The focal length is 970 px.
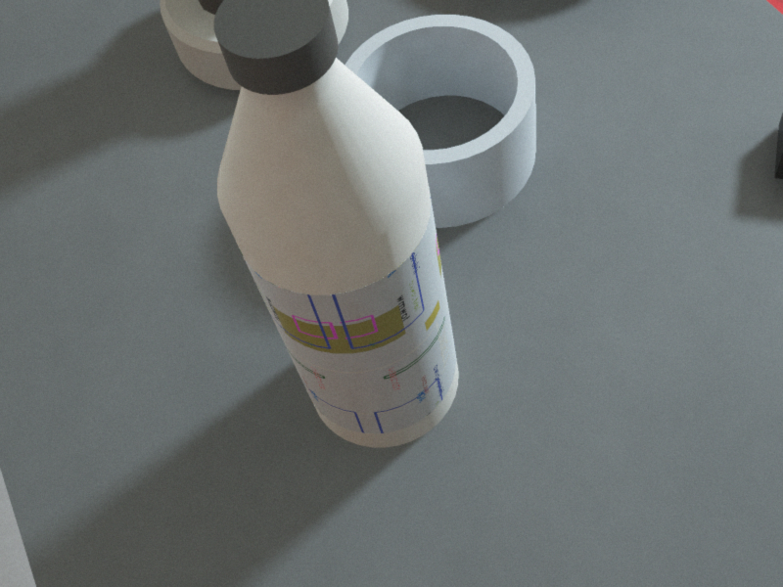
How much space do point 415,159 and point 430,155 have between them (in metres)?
0.132

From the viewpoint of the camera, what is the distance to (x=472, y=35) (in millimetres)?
460

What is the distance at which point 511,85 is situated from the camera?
18.15 inches

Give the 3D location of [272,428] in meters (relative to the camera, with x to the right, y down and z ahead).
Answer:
(-0.051, 0.058, 0.416)

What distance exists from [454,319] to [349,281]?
0.144 m

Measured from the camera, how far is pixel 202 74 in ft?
1.705

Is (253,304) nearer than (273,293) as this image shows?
No

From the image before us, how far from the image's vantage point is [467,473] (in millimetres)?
394

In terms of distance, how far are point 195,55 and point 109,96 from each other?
6.2cm

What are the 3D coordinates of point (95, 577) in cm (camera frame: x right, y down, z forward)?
(-12.0, 11.5, 39.2)

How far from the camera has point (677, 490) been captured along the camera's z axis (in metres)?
0.379

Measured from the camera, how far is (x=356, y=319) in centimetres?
31.4

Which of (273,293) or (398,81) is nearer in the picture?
(273,293)

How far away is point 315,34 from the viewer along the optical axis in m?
0.240

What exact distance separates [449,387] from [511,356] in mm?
36

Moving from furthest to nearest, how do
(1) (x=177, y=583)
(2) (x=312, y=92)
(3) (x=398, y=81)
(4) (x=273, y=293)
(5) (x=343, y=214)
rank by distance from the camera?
(3) (x=398, y=81)
(1) (x=177, y=583)
(4) (x=273, y=293)
(5) (x=343, y=214)
(2) (x=312, y=92)

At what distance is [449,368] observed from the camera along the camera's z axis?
0.389 metres
